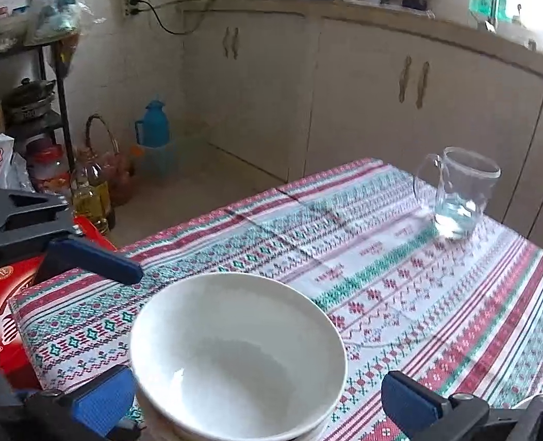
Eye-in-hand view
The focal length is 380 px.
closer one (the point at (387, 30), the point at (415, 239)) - the point at (415, 239)
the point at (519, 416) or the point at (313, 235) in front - the point at (519, 416)
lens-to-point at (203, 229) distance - 43 centimetres
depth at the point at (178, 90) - 181 centimetres
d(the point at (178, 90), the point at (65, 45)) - 75 centimetres
